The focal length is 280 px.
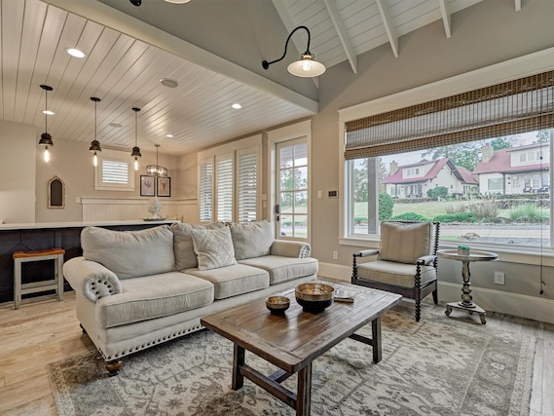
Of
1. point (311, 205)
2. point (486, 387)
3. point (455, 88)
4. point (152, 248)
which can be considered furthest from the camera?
point (311, 205)

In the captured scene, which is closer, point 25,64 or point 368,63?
point 25,64

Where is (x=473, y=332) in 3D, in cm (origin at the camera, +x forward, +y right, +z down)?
(245, 168, 106)

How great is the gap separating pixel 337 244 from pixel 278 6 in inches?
130

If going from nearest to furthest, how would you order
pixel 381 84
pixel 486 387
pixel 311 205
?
1. pixel 486 387
2. pixel 381 84
3. pixel 311 205

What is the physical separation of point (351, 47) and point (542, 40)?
6.42 ft

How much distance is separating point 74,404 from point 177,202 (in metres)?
6.30

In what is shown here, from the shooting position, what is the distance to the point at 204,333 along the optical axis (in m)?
2.43

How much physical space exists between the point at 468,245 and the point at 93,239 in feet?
12.4

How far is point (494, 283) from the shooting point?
3.00m

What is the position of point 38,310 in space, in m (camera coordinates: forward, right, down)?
(2.97, -2.51, 1.07)

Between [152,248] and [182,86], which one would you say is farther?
[182,86]

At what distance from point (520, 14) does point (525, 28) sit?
0.52 ft

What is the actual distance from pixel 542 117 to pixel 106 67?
4.24 m

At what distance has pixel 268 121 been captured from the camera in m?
4.68

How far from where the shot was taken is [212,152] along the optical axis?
20.3 feet

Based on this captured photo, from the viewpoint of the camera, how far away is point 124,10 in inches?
92.7

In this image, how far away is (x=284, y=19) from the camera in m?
3.76

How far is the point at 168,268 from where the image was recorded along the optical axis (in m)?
2.70

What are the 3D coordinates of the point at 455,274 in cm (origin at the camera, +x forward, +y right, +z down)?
(325, 202, 75)

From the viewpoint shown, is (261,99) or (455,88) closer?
(455,88)

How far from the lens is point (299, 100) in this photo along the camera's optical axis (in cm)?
403

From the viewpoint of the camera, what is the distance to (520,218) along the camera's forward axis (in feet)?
9.66
